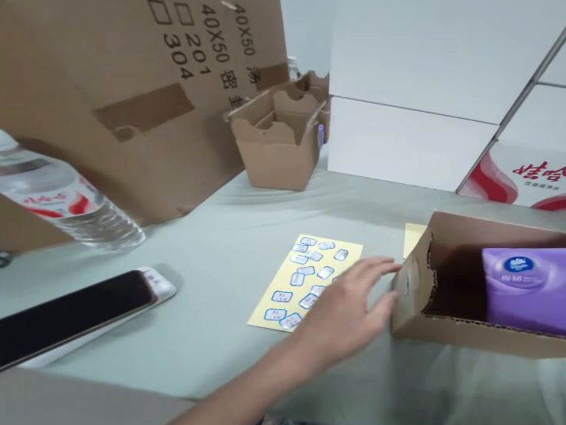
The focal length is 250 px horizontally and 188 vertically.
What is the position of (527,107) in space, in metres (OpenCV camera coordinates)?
(0.422, -0.253, 0.346)

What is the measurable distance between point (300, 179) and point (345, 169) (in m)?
0.137

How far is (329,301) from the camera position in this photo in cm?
20.5

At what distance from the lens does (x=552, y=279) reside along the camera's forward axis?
143 mm

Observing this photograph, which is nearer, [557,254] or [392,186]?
[557,254]

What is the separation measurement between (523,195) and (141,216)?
801 millimetres

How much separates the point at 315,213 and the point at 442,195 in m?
0.323

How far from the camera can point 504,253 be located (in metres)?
0.178

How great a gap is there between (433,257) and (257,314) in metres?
0.259

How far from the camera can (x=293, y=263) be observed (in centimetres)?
41.8

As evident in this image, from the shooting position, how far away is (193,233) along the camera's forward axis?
0.498 meters

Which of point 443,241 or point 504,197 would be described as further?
point 504,197

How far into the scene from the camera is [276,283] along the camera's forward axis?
1.275 feet

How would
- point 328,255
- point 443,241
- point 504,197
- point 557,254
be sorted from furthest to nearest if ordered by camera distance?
point 504,197
point 328,255
point 443,241
point 557,254

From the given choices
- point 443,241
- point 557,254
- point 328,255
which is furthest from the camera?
point 328,255

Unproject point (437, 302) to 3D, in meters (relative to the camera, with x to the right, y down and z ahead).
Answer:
(0.198, 0.156, 0.273)

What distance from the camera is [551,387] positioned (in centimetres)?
20.3

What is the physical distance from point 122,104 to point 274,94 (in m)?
0.351

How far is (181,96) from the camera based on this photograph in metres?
0.474

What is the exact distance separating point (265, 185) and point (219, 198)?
97 mm

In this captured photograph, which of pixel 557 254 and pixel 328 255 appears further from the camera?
pixel 328 255

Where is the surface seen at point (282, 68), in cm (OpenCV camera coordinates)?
(0.9, -48.6, 70.3)

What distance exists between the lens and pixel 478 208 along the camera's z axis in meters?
0.487
